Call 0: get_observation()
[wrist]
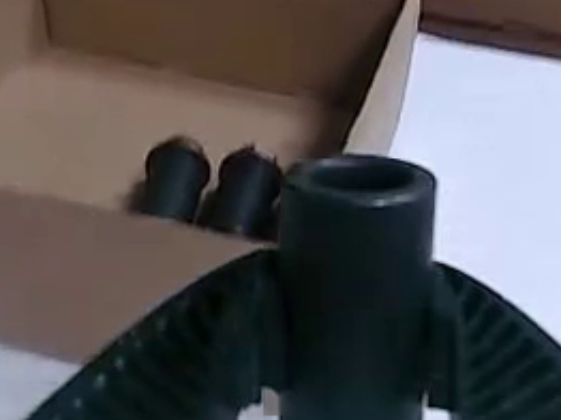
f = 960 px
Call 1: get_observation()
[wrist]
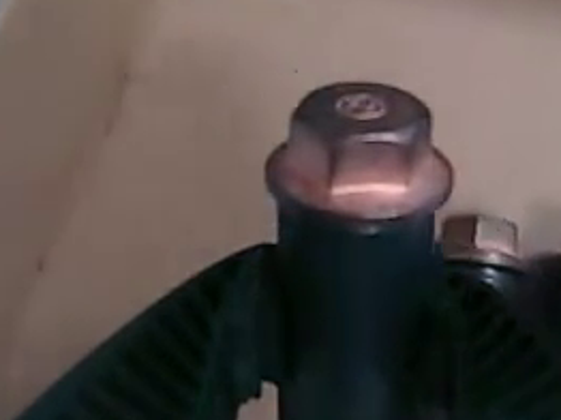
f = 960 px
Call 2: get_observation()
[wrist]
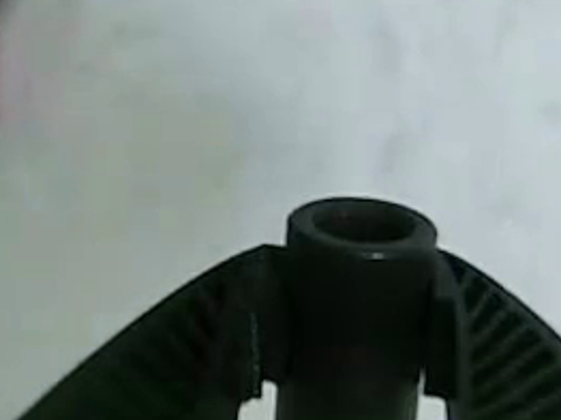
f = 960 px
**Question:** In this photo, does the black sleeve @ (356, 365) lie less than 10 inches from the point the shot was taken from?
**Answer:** Yes.

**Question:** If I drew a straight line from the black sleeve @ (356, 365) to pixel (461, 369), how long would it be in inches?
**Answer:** 0.9

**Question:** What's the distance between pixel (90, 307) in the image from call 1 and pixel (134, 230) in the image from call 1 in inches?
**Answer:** 0.7

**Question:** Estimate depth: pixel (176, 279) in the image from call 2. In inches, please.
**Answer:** 8.9

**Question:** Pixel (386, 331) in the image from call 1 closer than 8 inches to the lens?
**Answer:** Yes.

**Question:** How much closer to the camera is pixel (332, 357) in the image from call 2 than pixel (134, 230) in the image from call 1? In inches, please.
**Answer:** 3.5

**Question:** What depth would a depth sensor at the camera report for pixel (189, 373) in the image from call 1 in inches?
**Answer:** 4.3

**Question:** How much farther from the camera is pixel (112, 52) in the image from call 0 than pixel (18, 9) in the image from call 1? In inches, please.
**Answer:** 8.4

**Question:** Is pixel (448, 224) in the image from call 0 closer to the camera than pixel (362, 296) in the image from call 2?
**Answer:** No.

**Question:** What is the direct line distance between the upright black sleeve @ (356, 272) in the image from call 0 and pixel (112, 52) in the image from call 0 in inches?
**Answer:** 11.7

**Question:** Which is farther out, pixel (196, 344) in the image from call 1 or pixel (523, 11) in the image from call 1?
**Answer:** pixel (523, 11) in the image from call 1

